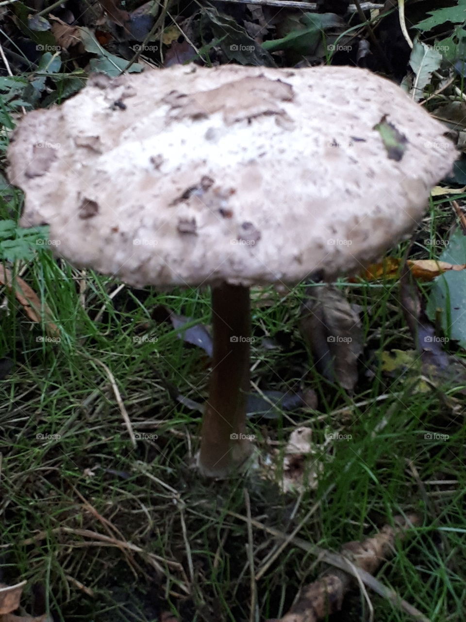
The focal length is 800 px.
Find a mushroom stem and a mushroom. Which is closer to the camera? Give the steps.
Mushroom stem: pixel (226, 384), depth ≈ 31.9 cm
Mushroom: pixel (228, 192), depth ≈ 24.7 cm
Depths: 24.7 < 31.9
Answer: mushroom
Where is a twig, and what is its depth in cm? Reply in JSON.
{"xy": [118, 399], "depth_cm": 35.6}
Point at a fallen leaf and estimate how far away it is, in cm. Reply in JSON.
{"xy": [332, 334], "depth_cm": 37.4}
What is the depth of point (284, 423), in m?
0.360
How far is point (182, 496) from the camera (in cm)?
33.3
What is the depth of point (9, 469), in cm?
34.1
